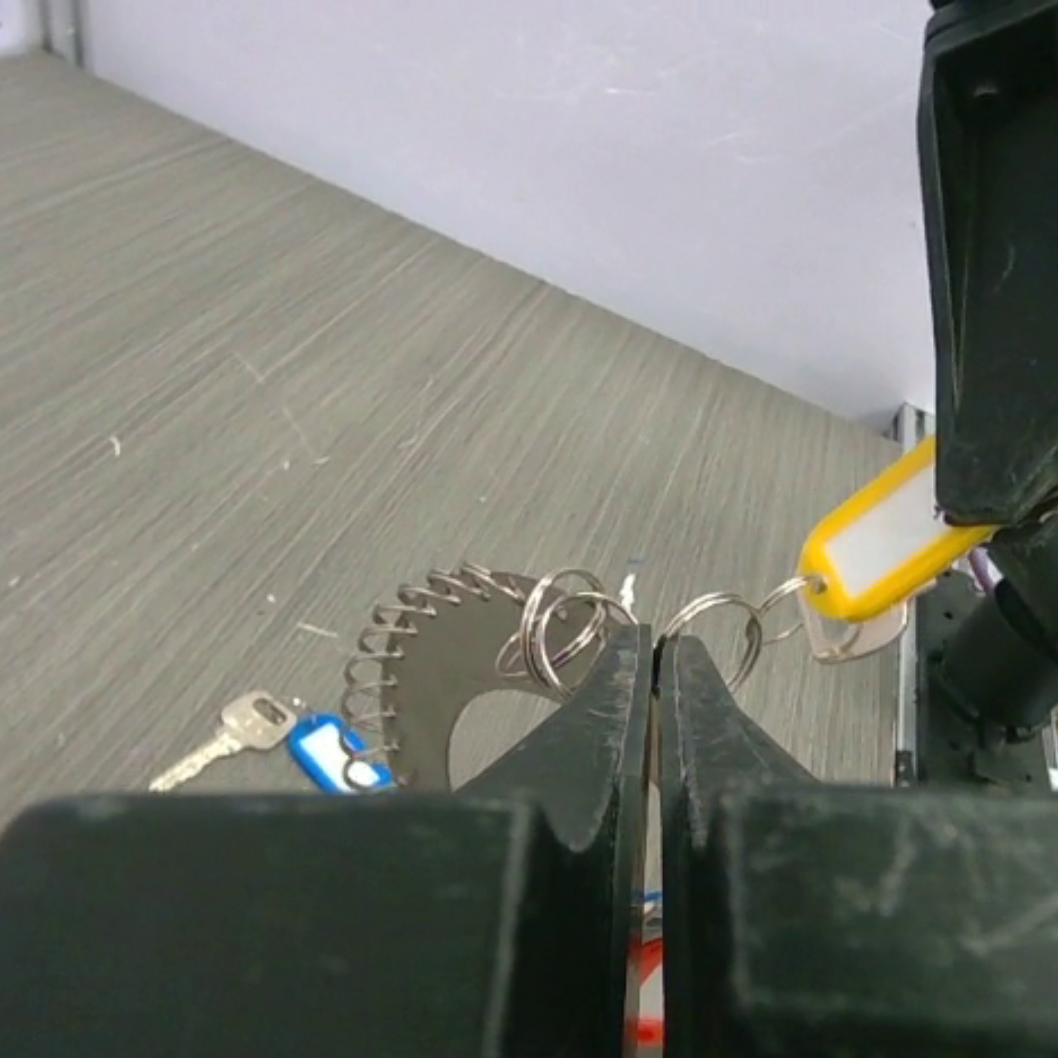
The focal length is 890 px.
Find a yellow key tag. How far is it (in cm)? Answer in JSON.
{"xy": [885, 543], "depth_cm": 15.4}
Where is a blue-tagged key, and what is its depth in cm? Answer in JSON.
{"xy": [317, 735], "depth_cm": 33.2}
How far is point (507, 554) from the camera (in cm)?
44.2
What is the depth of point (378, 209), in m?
0.655
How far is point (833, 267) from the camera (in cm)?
67.3
